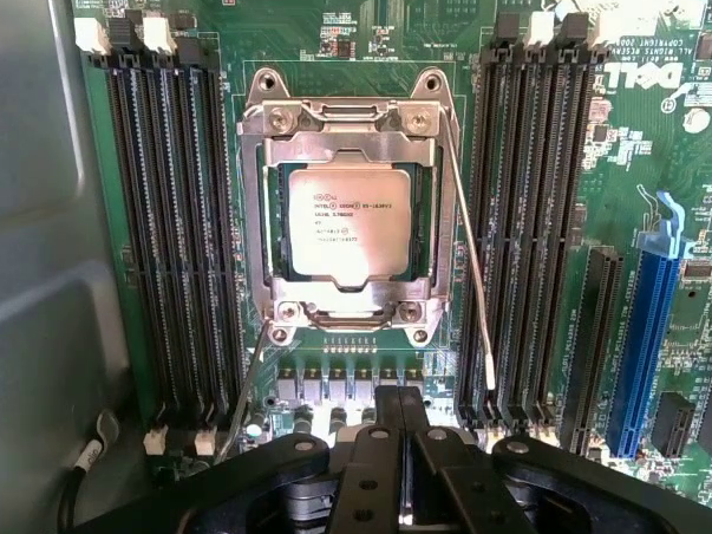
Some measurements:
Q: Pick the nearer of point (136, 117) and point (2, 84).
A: Point (2, 84)
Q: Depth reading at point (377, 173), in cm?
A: 15.8 cm
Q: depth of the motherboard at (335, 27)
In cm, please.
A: 15.1 cm
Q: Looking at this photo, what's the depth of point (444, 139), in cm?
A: 15.9 cm
